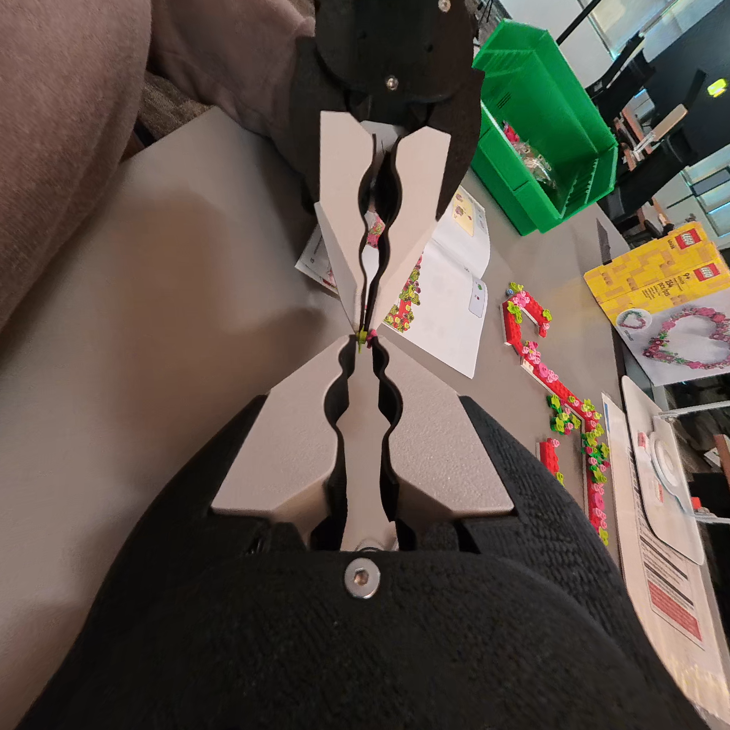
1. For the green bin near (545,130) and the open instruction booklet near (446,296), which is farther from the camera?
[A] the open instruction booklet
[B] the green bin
B
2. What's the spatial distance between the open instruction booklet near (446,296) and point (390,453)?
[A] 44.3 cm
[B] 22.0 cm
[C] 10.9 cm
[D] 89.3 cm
B
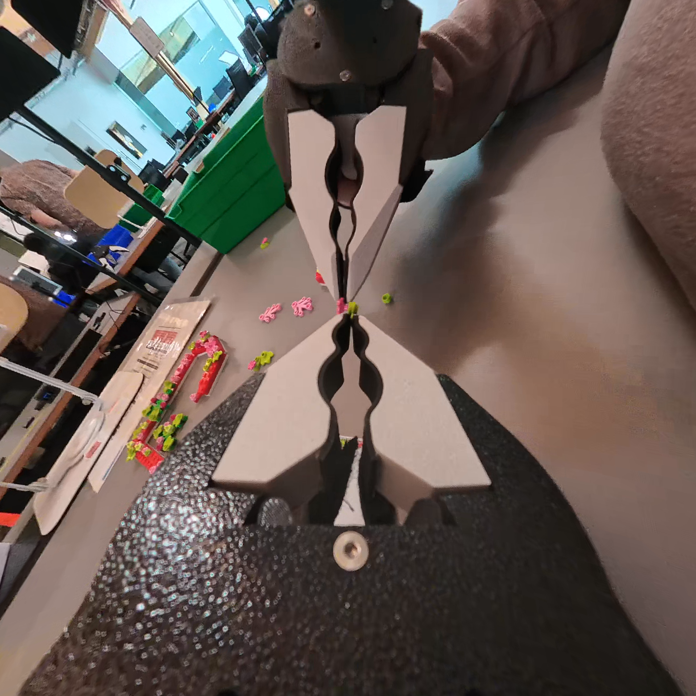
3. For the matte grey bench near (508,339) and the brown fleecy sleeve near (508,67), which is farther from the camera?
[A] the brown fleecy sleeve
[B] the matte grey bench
A
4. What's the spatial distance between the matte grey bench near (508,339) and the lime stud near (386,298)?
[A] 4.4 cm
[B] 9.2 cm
B
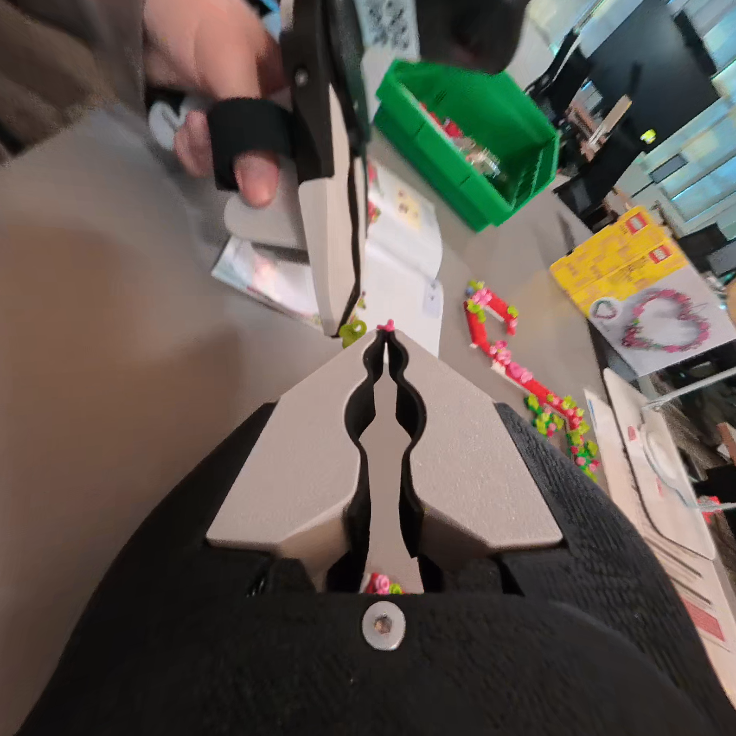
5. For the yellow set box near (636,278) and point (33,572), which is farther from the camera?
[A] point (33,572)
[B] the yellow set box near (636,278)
B
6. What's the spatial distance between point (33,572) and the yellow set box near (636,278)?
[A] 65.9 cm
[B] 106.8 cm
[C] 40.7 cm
A
